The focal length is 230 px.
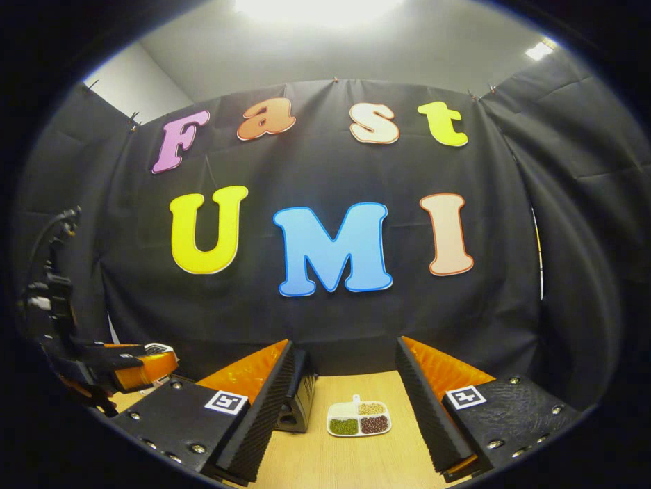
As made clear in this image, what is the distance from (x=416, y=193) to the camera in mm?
653

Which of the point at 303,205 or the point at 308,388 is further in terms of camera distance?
the point at 303,205

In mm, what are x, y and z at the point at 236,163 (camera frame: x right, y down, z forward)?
(-309, -314, 675)

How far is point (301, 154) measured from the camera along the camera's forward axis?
0.679 m

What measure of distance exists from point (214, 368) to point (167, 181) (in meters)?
0.818

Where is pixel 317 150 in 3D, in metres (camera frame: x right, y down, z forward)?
(-0.031, -0.353, 0.678)

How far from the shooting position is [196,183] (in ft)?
2.188

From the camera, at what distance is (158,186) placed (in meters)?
0.664

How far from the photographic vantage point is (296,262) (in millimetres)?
659

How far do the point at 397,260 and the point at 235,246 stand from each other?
1.643 feet

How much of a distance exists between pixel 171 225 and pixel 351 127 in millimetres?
748

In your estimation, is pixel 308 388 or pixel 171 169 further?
pixel 171 169

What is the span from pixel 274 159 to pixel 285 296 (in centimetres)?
50.2

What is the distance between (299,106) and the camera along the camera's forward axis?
2.285ft

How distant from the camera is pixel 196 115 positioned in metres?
0.691

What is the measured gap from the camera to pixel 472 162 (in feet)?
2.098

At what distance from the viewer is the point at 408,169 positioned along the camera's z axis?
0.661m

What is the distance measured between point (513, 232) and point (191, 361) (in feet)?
4.221

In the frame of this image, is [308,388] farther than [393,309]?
No

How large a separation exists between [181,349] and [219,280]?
360mm

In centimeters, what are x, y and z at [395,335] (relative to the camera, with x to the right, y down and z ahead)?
(22.1, 33.0, 62.9)
